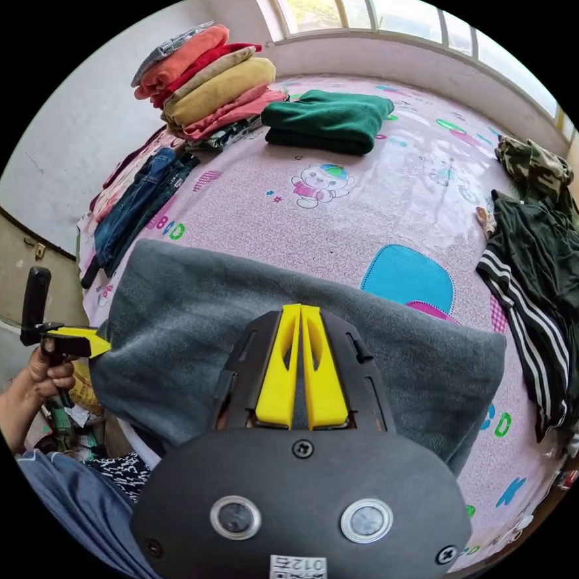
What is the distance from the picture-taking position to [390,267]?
0.926 feet

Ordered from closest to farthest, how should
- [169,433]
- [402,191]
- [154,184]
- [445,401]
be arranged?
[445,401]
[169,433]
[402,191]
[154,184]

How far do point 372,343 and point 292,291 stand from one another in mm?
122

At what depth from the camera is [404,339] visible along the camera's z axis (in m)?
0.19

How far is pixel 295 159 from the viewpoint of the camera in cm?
44.1

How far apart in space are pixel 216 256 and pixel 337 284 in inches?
7.54

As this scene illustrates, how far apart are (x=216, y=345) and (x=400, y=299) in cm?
28.6

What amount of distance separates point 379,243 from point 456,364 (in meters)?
0.23

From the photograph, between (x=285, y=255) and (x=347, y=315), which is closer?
(x=347, y=315)

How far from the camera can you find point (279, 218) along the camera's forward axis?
1.202 ft

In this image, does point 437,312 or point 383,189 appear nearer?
point 437,312

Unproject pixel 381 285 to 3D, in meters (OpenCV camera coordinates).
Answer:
(0.149, -0.008, 0.275)

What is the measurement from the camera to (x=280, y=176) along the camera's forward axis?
422 millimetres

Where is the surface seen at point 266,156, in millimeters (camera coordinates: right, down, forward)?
(-70, -398, 474)

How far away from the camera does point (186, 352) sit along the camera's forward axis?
0.788 ft

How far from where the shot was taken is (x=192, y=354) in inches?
9.43

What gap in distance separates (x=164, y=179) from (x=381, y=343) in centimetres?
79.8

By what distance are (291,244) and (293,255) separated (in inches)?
1.00

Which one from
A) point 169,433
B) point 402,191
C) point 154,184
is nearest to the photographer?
point 169,433

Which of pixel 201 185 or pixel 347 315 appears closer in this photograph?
pixel 347 315

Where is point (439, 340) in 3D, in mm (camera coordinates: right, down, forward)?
(182, 59, 173)

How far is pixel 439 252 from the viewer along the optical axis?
10.67 inches

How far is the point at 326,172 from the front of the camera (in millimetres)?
398
